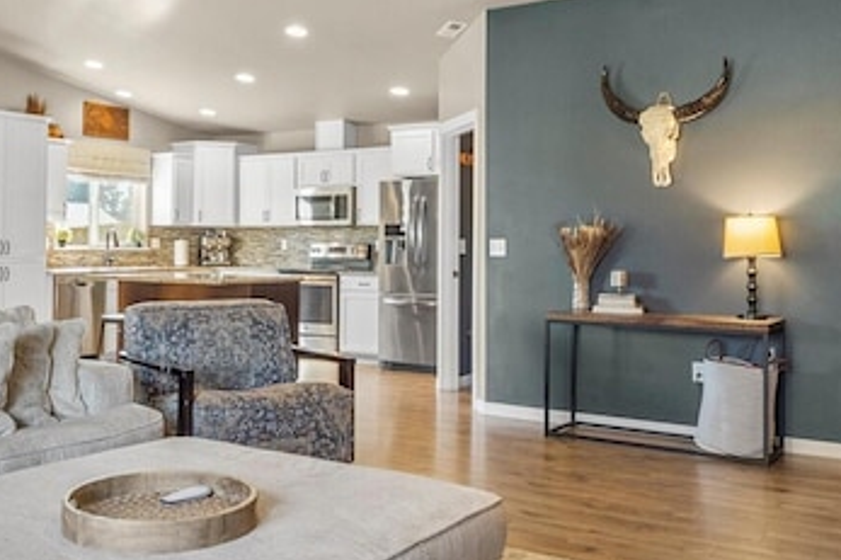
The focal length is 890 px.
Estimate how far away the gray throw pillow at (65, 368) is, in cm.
340.8
